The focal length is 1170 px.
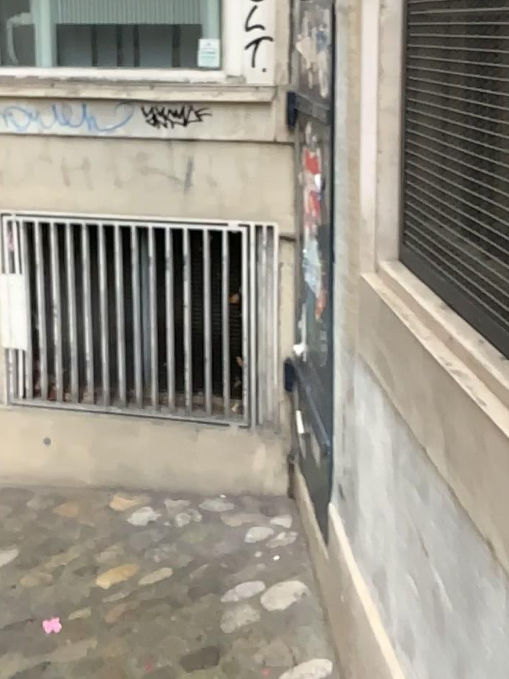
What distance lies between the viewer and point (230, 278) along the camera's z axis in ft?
10.8

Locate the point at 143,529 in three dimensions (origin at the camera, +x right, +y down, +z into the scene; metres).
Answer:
(-0.31, 0.52, 3.27)

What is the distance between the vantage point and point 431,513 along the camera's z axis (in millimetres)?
1732

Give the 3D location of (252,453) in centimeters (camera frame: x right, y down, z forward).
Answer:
(-1, 33, 349)

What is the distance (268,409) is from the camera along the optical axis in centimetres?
339

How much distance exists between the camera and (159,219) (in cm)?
328

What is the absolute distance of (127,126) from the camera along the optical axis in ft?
10.6

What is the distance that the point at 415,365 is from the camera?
5.86 feet

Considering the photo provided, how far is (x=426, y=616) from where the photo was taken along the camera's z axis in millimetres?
1794

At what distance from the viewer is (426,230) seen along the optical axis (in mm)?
1979

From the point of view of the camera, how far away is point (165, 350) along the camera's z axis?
3406mm
